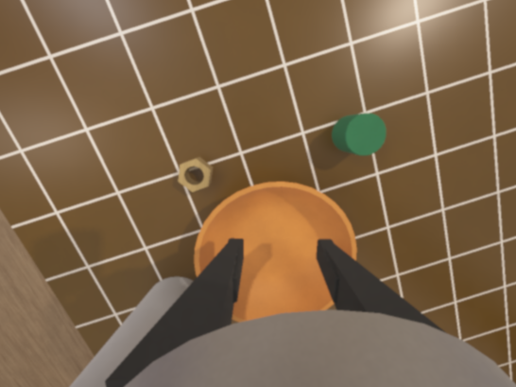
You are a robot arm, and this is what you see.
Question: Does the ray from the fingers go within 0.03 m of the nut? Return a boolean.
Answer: False

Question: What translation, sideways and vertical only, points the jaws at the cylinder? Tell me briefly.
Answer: The offset is 0.05 m right and 0.06 m up.

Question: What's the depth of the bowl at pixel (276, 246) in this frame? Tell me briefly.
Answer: About 0.17 m.

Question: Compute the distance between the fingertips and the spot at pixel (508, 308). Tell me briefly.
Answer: roughly 0.23 m

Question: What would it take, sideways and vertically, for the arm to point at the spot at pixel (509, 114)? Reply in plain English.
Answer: 0.17 m right and 0.07 m up to line up with the spot at pixel (509, 114).

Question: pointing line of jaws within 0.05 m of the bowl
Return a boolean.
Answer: True

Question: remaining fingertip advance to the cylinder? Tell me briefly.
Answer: 0.02 m.

